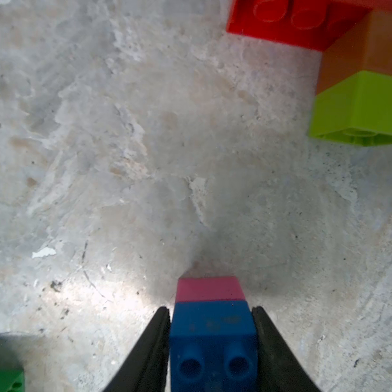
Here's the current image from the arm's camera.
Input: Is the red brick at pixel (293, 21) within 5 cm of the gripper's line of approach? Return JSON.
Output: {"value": false}
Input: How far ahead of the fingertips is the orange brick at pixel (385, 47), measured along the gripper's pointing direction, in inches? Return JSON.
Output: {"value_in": 1.4}
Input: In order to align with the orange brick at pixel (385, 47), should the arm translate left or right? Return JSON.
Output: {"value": "right"}
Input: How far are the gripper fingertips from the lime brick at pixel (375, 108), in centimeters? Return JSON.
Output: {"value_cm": 10.4}
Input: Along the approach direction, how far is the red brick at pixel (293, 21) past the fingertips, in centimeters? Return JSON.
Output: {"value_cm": 5.3}
